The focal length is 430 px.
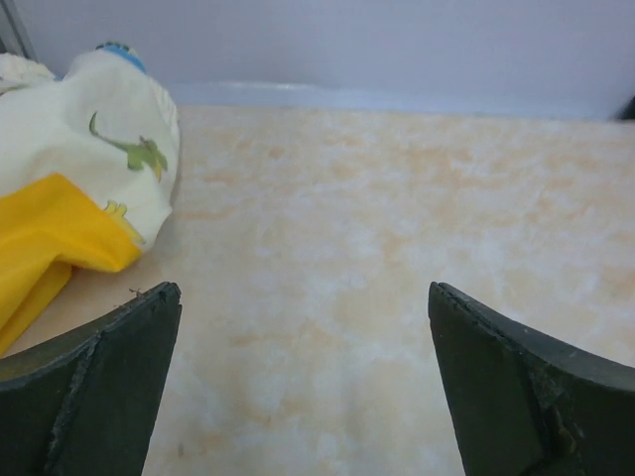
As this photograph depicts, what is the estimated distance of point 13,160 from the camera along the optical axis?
253 mm

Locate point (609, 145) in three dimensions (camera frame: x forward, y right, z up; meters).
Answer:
(0.510, 0.342, 0.109)

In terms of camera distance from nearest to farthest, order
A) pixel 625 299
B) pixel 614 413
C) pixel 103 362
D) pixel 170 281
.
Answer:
pixel 614 413
pixel 103 362
pixel 170 281
pixel 625 299

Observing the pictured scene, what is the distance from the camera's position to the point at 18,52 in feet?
1.520

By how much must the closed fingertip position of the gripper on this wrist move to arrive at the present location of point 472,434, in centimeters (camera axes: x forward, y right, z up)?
(-3.8, 4.5, -3.2)

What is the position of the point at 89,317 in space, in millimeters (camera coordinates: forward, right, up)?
(308, -168, -59)

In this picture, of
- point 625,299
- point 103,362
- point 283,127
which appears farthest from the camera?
point 283,127

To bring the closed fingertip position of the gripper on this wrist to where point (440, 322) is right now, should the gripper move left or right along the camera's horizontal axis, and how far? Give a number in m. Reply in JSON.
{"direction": "right", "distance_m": 0.044}

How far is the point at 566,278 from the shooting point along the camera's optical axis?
0.370m

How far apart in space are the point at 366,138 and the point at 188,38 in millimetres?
236

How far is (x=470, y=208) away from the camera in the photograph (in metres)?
0.420

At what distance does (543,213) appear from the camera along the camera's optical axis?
42.2 centimetres

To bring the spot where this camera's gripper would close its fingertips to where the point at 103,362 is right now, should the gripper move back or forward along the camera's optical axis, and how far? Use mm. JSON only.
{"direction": "back", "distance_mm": 57}

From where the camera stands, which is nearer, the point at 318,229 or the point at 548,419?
the point at 548,419

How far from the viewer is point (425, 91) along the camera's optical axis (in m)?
0.551

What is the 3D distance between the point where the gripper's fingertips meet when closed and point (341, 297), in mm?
193

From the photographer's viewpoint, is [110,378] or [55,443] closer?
[55,443]

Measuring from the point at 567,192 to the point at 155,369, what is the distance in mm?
451

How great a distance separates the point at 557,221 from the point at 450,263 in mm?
129

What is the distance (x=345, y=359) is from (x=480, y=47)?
0.411m

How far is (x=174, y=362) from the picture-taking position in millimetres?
292

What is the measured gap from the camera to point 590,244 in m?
0.399

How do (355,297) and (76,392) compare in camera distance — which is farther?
(355,297)

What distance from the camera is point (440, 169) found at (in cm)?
45.6

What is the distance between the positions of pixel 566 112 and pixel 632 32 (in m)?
0.105

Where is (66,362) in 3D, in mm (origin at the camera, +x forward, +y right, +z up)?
(79, -47, -24)

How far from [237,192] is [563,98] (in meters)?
0.447
